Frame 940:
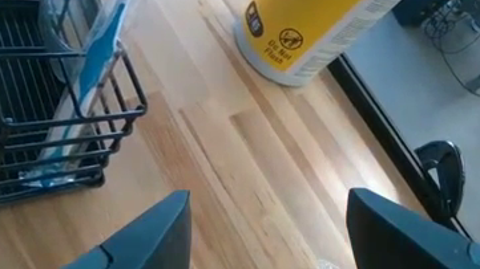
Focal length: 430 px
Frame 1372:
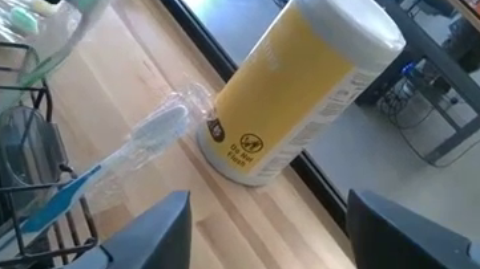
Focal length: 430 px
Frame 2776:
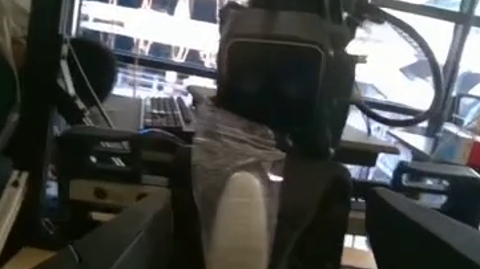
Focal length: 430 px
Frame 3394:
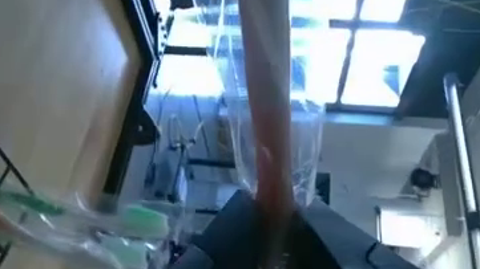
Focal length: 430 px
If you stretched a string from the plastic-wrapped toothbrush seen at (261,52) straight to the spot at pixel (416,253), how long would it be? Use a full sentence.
From the plastic-wrapped toothbrush seen at (261,52) to the spot at pixel (416,253) it is 5.618 m.
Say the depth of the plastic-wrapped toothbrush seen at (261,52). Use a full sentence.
The camera's distance to the plastic-wrapped toothbrush seen at (261,52) comes out to 0.085 m.
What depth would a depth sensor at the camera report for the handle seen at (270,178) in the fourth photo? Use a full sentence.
The handle seen at (270,178) in the fourth photo sits 0.091 m from the camera.
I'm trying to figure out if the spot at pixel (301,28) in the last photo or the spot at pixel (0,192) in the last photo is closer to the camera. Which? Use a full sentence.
Of the spot at pixel (0,192) in the last photo and the spot at pixel (301,28) in the last photo, the one nearer the lens is the spot at pixel (301,28) in the last photo.
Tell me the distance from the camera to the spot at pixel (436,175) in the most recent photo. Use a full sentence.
From the look of it, the spot at pixel (436,175) in the most recent photo is 5.002 m from the camera.
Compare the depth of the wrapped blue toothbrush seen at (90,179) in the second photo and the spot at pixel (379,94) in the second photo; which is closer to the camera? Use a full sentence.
Between the wrapped blue toothbrush seen at (90,179) in the second photo and the spot at pixel (379,94) in the second photo, the one more in the foreground is the wrapped blue toothbrush seen at (90,179) in the second photo.
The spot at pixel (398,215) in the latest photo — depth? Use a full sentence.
From where the picture was taken, the spot at pixel (398,215) in the latest photo is about 5.128 m away.
